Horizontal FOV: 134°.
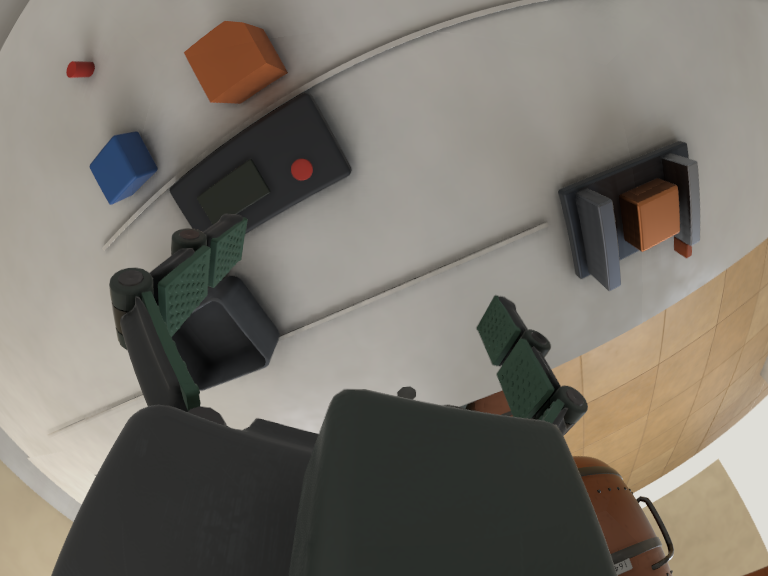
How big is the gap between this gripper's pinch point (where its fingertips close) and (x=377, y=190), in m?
0.101

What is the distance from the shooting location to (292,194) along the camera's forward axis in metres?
0.229

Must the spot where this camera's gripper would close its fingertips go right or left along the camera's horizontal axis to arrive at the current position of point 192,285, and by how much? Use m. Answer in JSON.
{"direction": "left", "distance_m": 0.066}

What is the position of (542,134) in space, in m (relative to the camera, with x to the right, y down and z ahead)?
(0.126, -0.122, 0.222)

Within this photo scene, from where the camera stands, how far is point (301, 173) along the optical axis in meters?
0.220

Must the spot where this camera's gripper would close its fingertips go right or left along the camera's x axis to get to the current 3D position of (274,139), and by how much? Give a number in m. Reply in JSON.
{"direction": "left", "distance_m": 0.070}

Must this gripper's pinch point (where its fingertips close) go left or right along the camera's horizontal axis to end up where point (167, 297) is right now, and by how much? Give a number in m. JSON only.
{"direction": "left", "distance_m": 0.065}

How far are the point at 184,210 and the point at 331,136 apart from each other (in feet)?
0.443

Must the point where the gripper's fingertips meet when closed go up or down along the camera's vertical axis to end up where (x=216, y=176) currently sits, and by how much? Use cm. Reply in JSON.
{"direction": "up", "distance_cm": 7.9}

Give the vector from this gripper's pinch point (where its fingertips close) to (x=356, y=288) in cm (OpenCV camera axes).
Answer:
(-1.7, 0.7, 11.6)

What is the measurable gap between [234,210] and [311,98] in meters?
0.102

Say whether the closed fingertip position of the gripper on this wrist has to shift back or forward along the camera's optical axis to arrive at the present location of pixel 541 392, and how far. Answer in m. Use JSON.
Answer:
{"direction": "back", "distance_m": 0.055}

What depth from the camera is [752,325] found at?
1526 millimetres

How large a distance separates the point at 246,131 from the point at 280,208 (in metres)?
0.064

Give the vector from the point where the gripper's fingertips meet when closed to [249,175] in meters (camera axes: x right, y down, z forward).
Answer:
(-0.091, -0.076, 0.046)

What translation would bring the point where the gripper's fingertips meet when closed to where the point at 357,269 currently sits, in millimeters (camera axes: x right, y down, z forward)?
(-15, -10, 107)

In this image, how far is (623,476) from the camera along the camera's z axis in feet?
8.070

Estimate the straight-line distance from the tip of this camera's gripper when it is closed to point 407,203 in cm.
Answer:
10.3

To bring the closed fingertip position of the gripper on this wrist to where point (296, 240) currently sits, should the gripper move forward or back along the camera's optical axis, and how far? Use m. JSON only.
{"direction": "forward", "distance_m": 0.093}

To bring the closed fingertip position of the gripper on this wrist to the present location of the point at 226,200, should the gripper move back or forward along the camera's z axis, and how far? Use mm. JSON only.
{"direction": "forward", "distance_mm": 54}
